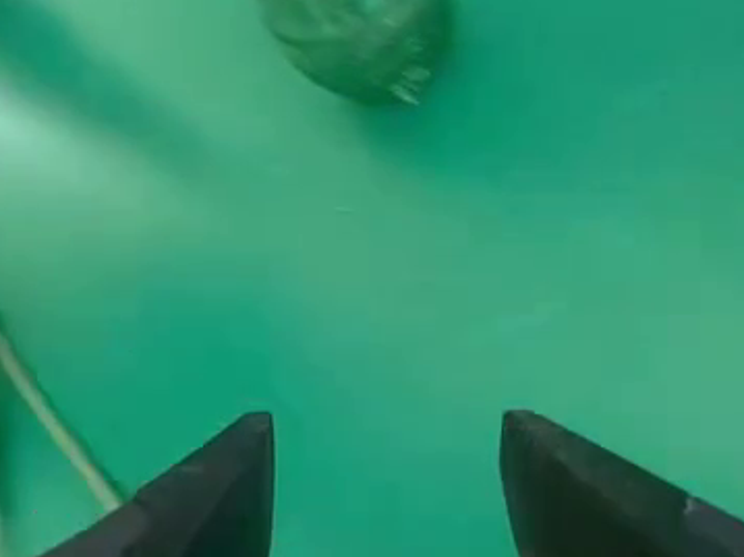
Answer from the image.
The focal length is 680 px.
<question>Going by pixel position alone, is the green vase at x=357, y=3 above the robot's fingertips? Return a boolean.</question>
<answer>True.</answer>
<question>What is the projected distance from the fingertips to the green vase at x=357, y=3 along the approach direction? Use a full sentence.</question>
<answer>The approach depth from the fingertips to the green vase at x=357, y=3 is about 16.8 centimetres.</answer>
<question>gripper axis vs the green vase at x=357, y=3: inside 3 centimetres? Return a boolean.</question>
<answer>false</answer>
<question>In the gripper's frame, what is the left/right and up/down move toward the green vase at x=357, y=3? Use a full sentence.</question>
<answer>The in-plane displacement from the gripper axis to the green vase at x=357, y=3 amounts to 0.2 centimetres left and 7.6 centimetres up.</answer>
